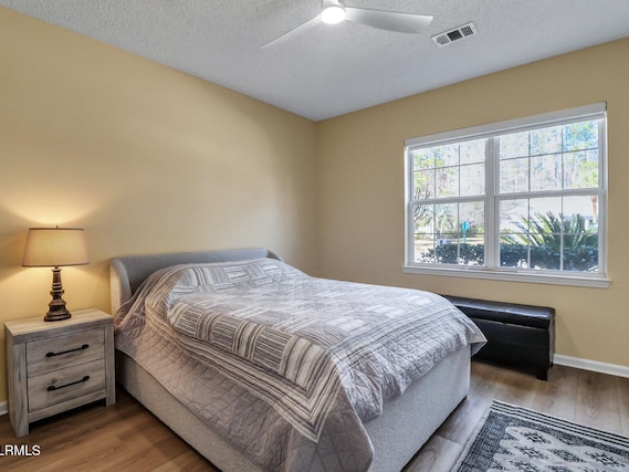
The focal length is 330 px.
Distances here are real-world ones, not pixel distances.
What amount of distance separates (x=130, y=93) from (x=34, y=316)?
1860mm

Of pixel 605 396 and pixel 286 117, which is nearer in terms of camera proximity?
pixel 605 396

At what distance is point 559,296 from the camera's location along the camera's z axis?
9.73ft

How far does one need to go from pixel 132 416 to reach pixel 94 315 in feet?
2.40

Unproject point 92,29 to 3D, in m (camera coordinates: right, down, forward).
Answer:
(-1.63, -1.51, 2.41)

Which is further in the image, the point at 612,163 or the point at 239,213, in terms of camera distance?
the point at 239,213

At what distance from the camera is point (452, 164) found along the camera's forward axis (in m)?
3.62

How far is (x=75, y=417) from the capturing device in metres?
2.11

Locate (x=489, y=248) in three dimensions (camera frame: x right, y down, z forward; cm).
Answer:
(172, 12, 335)

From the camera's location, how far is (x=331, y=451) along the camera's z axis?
118cm

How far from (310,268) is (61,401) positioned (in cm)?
298

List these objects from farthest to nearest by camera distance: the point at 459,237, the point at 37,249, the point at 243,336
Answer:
the point at 459,237, the point at 37,249, the point at 243,336

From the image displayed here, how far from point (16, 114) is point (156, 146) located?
0.94 meters

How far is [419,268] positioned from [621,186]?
1801 millimetres

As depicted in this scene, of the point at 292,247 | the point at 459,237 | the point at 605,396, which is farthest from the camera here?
the point at 292,247

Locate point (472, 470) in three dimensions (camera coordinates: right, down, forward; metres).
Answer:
(0.77, 1.15, 1.66)

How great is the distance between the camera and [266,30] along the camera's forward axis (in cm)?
247

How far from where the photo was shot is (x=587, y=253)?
9.53 feet

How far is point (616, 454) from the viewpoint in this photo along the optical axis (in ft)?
5.81

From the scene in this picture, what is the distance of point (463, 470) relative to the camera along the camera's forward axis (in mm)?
1655

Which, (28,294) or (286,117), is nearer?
(28,294)

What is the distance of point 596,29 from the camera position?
8.33 feet

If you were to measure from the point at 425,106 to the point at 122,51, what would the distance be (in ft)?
9.62
